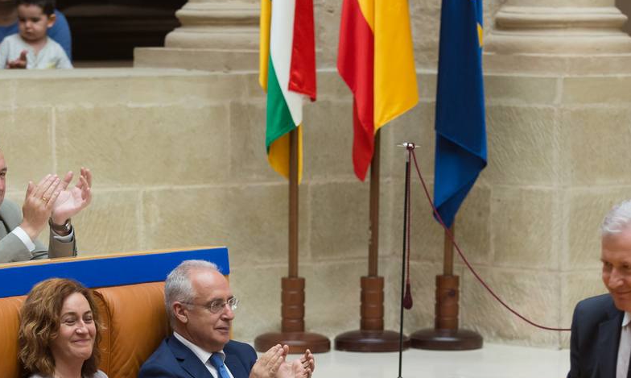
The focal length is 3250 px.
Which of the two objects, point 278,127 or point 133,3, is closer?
point 278,127

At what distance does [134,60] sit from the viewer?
53.5ft

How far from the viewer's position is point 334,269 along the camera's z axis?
15998 millimetres

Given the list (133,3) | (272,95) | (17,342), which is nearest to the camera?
(17,342)

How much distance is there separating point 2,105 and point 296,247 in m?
1.78

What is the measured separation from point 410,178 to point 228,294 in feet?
18.7

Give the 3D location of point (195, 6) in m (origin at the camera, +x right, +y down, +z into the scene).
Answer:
(-0.59, -0.89, 15.93)

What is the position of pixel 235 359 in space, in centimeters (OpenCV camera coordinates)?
(-25, 54, 1026)

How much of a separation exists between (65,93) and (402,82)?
5.00 feet

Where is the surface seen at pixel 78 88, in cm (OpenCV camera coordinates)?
(-104, -44, 1425)

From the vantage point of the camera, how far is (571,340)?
7170mm

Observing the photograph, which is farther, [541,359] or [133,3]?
[133,3]

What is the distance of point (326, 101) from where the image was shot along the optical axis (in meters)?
15.6

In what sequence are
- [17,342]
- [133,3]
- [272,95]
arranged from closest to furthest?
[17,342] < [272,95] < [133,3]

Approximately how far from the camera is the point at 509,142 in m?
15.1

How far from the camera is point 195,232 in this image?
15120 millimetres

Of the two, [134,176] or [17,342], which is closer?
[17,342]

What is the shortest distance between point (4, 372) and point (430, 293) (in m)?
6.87

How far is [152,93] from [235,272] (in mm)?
1054

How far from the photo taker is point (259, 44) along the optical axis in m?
15.5

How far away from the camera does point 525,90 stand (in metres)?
15.0

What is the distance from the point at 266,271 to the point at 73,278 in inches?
211

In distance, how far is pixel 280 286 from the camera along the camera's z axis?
15580 mm
